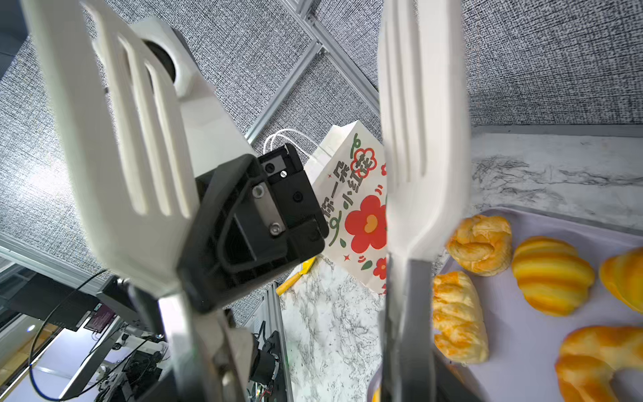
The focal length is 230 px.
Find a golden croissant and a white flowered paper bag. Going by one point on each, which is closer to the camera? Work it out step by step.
Golden croissant: pixel (460, 342), depth ≈ 28.8 cm
White flowered paper bag: pixel (349, 185), depth ≈ 39.8 cm
Depths: 28.8 < 39.8
Closer to the camera: golden croissant
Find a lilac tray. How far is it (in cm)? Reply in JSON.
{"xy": [516, 376], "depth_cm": 26.5}
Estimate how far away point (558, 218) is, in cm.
31.1
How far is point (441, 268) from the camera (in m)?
0.398
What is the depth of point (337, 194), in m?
0.396
